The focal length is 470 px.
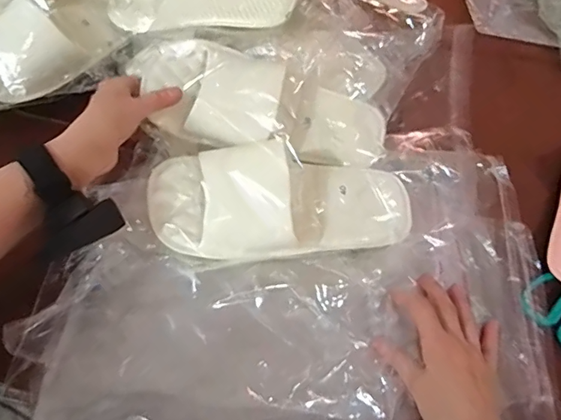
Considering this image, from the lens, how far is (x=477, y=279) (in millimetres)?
475

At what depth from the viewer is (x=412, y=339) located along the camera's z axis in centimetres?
40.5

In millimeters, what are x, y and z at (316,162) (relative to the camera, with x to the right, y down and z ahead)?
(40, -53, 519)

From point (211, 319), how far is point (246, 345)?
0.042 metres

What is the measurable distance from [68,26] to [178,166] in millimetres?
275

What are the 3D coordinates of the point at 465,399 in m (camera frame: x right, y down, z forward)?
(0.139, 0.142, 0.352)

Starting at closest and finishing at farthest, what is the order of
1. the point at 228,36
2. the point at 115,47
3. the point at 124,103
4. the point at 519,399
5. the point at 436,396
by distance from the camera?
1. the point at 436,396
2. the point at 519,399
3. the point at 124,103
4. the point at 228,36
5. the point at 115,47

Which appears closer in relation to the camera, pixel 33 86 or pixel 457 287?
pixel 457 287

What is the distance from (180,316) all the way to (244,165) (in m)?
0.153

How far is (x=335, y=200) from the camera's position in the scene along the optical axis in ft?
1.635

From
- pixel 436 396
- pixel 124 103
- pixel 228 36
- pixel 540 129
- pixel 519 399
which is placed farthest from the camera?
pixel 540 129

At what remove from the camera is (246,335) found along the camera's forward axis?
1.323 ft

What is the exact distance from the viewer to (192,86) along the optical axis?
496mm

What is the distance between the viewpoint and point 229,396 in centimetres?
37.1

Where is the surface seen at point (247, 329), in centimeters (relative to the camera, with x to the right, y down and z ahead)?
(-2.9, 10.4, 40.7)

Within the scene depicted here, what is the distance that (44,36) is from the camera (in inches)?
21.50

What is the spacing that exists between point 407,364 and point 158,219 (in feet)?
0.889

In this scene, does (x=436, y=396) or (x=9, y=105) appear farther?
(x=9, y=105)

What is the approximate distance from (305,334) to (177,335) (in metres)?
0.112

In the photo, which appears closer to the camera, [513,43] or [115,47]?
[115,47]

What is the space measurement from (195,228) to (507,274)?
316 millimetres

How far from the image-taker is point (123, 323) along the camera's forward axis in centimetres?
42.0

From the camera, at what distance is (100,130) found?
17.06 inches
